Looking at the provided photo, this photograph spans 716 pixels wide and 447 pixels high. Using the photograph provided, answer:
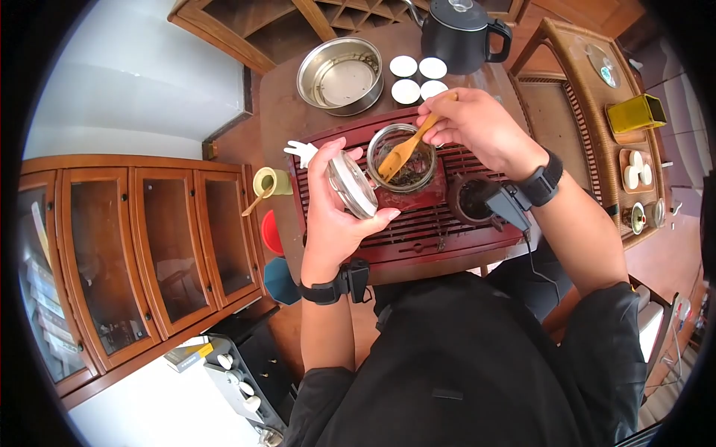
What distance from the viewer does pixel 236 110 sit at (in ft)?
3.654

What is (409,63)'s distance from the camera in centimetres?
36.2

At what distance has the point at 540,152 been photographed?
0.173 metres

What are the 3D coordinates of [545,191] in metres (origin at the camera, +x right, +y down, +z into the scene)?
(0.175, -0.036, 0.176)

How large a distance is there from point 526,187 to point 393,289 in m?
0.420

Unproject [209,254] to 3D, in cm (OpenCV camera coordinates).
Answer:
(-75.8, 12.7, 90.5)

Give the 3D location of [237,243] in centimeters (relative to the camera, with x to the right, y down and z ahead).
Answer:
(-77.2, 9.4, 120.1)

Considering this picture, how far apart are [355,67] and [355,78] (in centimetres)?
3.1

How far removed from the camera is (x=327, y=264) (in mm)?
280

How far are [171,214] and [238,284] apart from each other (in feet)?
1.993

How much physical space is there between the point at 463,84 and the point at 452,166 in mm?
210

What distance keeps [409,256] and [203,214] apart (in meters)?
0.992

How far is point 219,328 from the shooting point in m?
1.003

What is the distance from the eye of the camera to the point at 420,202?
38.4 cm

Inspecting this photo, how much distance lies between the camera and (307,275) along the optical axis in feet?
0.960

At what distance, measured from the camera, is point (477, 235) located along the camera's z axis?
0.371 meters

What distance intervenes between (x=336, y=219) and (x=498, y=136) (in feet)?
0.635

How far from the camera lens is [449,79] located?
0.383m
